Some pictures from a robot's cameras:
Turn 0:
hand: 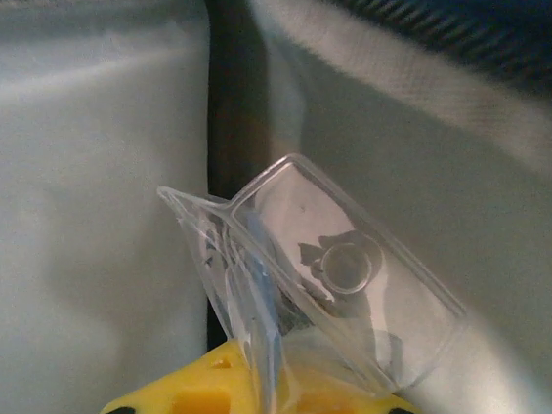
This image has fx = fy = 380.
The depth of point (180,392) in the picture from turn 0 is 7 cm.
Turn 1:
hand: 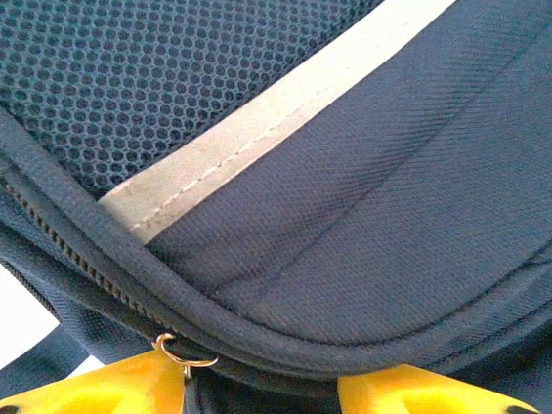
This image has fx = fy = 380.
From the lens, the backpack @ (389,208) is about 9 cm away.
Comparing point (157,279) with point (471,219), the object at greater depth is point (471,219).
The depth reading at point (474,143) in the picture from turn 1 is 9 cm.
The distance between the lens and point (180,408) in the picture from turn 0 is 7 cm.
